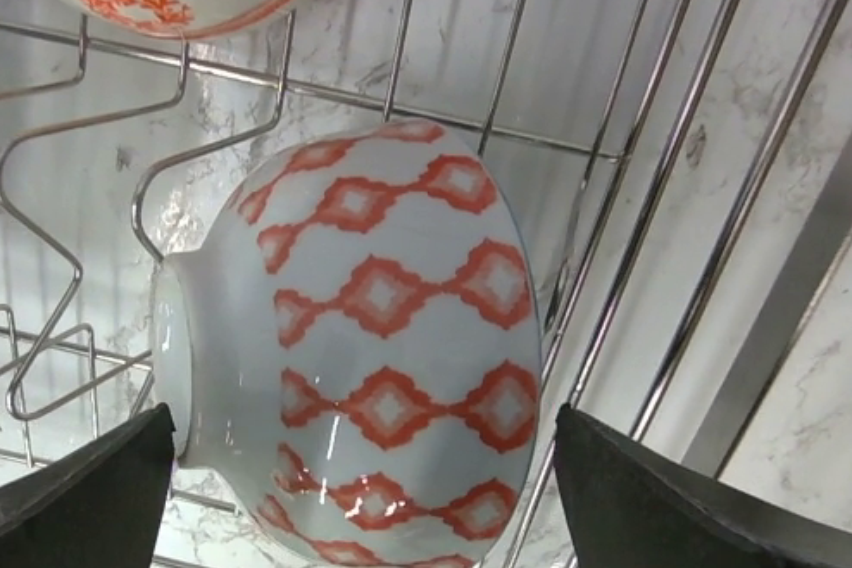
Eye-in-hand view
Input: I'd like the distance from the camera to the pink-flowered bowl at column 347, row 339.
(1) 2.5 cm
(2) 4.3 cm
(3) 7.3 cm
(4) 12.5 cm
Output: (4)
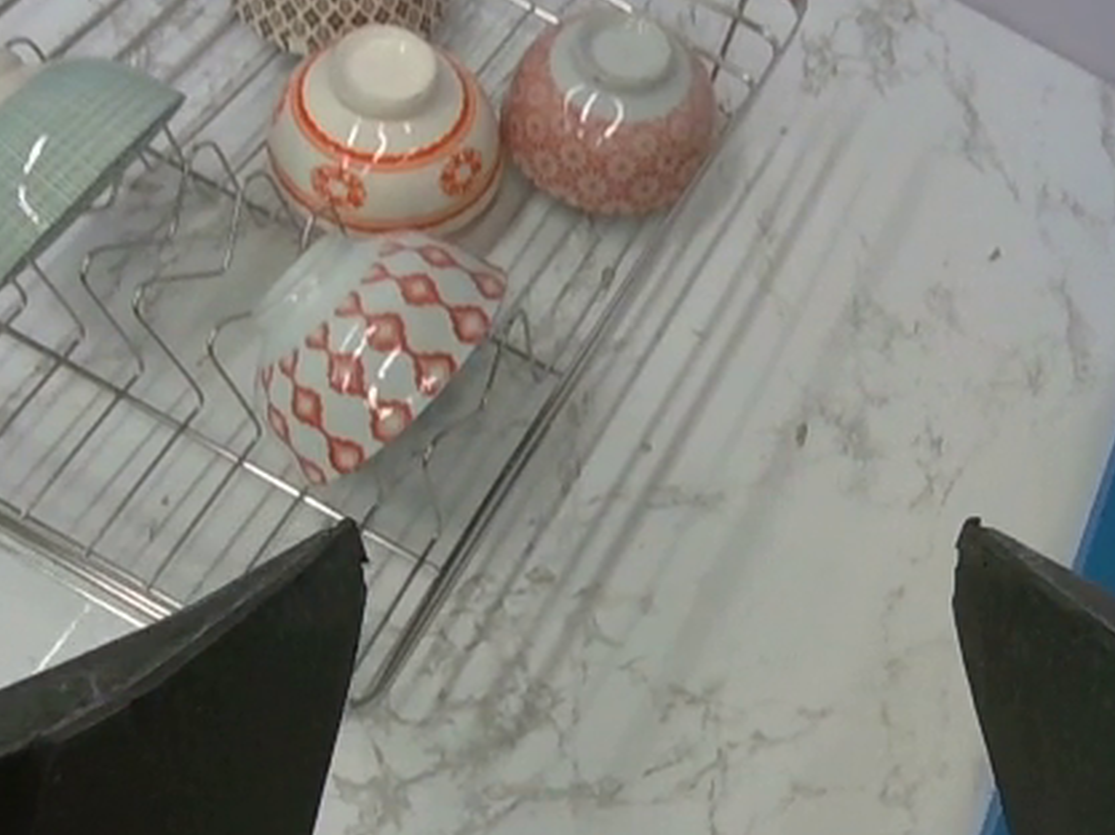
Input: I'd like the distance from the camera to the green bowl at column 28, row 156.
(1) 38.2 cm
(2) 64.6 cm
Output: (1)
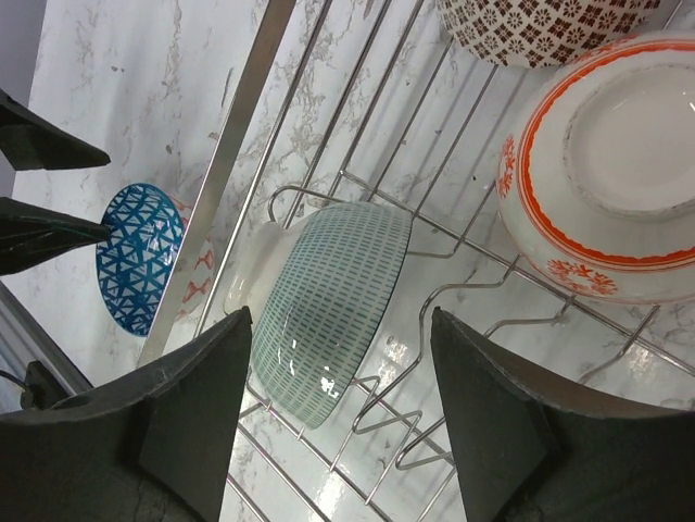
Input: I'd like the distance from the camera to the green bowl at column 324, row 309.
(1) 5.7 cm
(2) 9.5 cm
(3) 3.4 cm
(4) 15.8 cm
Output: (4)
